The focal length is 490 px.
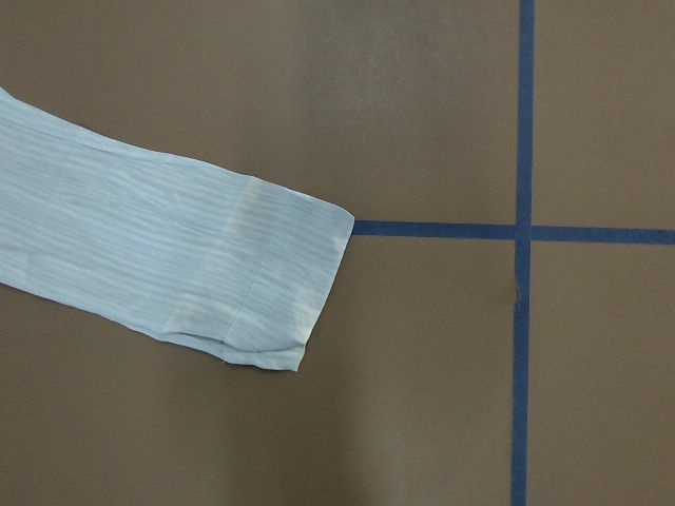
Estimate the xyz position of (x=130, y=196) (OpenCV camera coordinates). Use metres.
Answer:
(-0.143, -0.038, 0.334)

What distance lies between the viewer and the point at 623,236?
1.041ft

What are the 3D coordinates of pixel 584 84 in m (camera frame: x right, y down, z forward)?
(0.163, -0.111, 0.324)

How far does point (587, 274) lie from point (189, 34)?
12.41 inches

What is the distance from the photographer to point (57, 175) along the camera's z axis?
0.34 metres

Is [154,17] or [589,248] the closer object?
[589,248]

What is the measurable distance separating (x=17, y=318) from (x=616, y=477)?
1.349ft

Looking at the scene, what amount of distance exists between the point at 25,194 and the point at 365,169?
23.5 cm

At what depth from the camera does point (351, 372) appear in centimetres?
32.2

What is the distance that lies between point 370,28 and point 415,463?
29.2 cm

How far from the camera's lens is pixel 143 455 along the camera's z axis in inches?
12.82

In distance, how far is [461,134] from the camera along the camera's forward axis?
1.070ft

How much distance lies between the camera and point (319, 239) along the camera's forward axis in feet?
1.06

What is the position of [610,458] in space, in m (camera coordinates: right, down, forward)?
(0.173, 0.132, 0.310)

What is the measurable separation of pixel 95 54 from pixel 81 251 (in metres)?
0.14

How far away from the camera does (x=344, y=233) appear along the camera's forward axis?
0.32 metres

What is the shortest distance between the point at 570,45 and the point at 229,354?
30.7 centimetres

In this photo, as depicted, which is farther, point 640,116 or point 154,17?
point 154,17

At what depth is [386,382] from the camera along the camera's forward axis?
0.32 metres

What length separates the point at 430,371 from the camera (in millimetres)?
319
